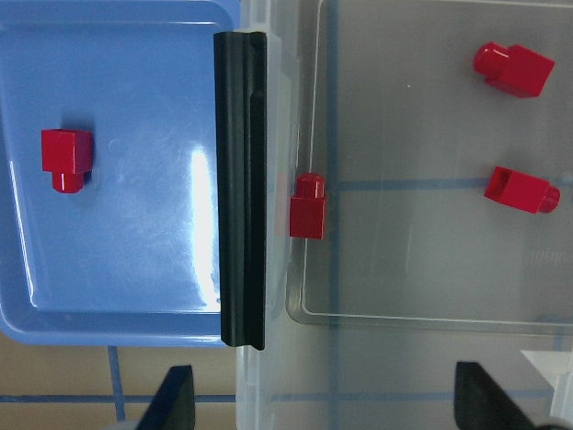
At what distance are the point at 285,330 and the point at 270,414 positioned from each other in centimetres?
14.6

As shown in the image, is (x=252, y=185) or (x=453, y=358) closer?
(x=252, y=185)

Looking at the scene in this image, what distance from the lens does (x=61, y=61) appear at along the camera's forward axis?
0.39 m

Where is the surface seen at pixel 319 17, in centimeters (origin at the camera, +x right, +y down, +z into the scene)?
(2.9, -17.5, 37.9)

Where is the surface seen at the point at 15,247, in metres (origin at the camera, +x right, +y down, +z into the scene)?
(-0.272, 0.032, 0.428)

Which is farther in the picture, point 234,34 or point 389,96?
point 389,96

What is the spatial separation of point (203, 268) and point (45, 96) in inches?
8.68

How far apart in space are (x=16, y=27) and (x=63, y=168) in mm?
135

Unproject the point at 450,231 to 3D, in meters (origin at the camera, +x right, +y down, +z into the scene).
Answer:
(0.161, 0.016, 0.420)

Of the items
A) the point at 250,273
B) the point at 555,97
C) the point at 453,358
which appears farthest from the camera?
the point at 453,358

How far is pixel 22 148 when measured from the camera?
41.2 cm

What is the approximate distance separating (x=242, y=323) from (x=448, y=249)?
25.7 cm

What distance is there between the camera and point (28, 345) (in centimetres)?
46.1

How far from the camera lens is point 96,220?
427 mm

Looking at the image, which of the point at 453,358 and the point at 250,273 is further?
the point at 453,358

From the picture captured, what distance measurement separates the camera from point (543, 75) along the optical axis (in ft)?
1.17

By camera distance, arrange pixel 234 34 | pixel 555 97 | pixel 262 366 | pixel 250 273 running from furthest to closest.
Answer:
pixel 555 97, pixel 262 366, pixel 250 273, pixel 234 34

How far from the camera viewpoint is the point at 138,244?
1.414ft

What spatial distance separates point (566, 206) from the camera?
0.41m

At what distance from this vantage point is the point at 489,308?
438mm

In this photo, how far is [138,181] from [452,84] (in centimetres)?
30.9

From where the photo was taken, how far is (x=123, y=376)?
46.7cm

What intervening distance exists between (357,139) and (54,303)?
35.3 centimetres
